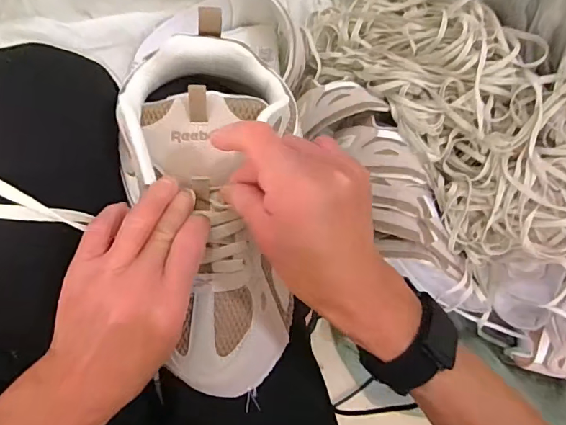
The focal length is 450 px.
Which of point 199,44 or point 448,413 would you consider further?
point 199,44

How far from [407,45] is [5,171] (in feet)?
1.635

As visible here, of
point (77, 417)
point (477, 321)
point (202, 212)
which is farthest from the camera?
point (477, 321)

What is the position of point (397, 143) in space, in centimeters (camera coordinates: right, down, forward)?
(14.5, -8.7, 57.1)

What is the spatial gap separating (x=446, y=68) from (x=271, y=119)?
37.5 cm

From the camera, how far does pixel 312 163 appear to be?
223 mm

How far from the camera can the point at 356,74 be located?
0.627m

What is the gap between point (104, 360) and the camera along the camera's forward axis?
9.32 inches

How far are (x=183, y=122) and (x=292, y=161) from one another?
0.348ft

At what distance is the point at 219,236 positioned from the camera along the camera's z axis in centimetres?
29.9

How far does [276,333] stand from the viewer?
319 mm

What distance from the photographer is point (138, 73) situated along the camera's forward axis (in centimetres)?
30.9

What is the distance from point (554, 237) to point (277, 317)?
46.9 centimetres

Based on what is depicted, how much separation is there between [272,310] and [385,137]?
1.099ft

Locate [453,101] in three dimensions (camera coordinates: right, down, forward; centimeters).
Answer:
(22.0, -14.4, 58.6)

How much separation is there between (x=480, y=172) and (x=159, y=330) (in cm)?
50.4

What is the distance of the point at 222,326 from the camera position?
11.79 inches

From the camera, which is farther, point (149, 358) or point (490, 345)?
point (490, 345)

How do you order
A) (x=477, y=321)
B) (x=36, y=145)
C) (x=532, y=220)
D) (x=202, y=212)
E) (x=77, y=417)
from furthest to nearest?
(x=477, y=321) > (x=532, y=220) > (x=36, y=145) > (x=202, y=212) > (x=77, y=417)

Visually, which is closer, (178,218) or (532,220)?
(178,218)

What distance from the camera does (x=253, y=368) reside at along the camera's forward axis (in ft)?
1.024

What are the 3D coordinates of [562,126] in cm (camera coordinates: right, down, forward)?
(35.1, -10.8, 56.8)

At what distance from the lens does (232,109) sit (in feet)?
0.971
